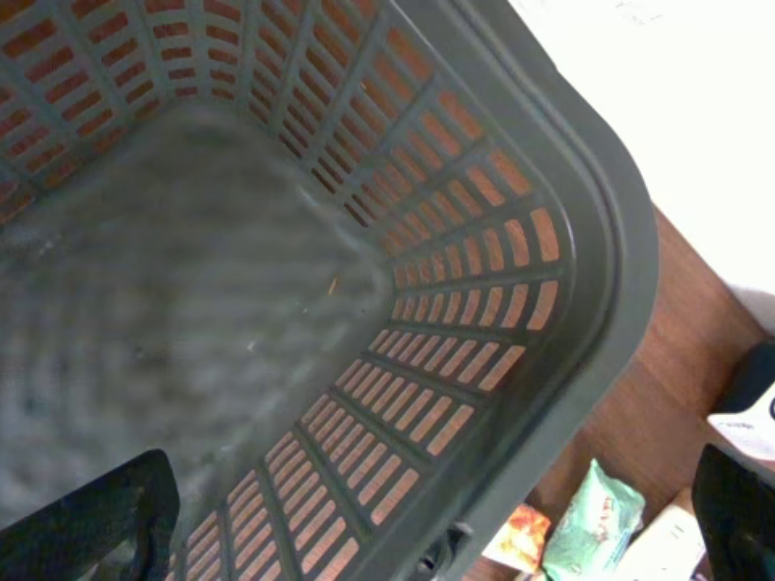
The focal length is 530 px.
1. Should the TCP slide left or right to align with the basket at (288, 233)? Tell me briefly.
Left.
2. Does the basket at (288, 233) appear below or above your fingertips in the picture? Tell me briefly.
The basket at (288, 233) appears above the fingertips in the picture.
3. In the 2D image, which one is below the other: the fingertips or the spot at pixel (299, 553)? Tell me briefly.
The spot at pixel (299, 553) appears below the fingertips in the 2D image.
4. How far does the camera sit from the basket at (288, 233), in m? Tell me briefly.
0.418m, roughly.
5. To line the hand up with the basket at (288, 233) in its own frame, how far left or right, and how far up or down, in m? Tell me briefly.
Go 0.121m to the left and 0.069m down.
